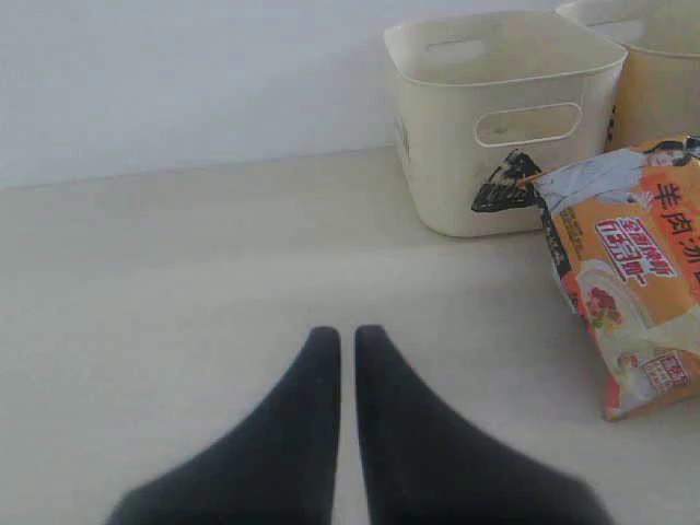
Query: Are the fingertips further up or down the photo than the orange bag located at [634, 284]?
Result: down
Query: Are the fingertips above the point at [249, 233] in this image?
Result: no
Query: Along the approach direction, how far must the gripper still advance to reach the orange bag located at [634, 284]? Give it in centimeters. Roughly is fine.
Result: 16 cm
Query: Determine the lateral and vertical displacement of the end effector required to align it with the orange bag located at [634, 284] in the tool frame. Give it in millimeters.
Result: 149 mm right and 52 mm down
